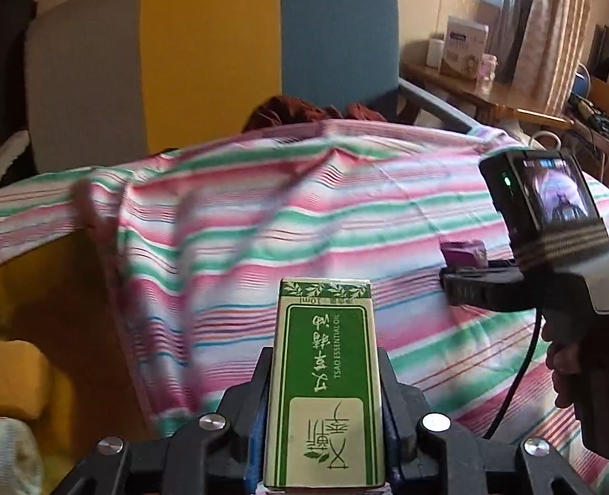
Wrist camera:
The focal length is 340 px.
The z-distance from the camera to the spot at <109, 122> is 76.9 centimetres.
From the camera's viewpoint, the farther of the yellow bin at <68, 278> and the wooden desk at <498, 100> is the wooden desk.
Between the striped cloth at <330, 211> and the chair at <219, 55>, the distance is 66.3 centimetres.
